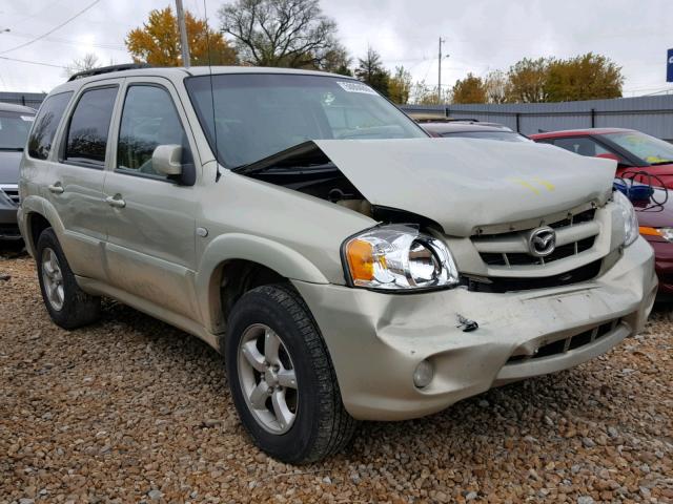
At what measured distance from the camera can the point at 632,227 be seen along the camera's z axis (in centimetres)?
316

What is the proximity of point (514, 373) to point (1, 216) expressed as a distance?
713cm

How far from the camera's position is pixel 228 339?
2.91m

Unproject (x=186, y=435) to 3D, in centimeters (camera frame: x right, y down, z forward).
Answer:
(-73, 90, 313)

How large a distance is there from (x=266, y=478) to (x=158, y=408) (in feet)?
3.27

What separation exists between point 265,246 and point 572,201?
1310 millimetres

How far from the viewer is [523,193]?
101 inches

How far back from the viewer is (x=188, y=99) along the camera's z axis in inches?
132

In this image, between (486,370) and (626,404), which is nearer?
(486,370)

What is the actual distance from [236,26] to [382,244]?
4883cm

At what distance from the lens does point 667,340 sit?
4191mm

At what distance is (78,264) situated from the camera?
4336mm

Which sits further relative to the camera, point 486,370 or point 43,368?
point 43,368

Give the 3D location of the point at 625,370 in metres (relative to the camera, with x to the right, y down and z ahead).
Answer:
(1.67, 0.68, 3.69)

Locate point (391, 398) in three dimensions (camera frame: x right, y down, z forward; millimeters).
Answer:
(201, 534, 2326)

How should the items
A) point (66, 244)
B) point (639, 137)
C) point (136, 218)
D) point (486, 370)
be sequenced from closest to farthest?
point (486, 370), point (136, 218), point (66, 244), point (639, 137)

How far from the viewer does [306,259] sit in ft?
8.14

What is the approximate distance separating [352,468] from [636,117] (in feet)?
73.5

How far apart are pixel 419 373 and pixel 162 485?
49.3 inches

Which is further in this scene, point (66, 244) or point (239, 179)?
point (66, 244)

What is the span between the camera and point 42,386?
3781 mm

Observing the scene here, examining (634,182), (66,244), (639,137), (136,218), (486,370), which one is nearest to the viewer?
(486,370)

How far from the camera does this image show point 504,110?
3241 cm
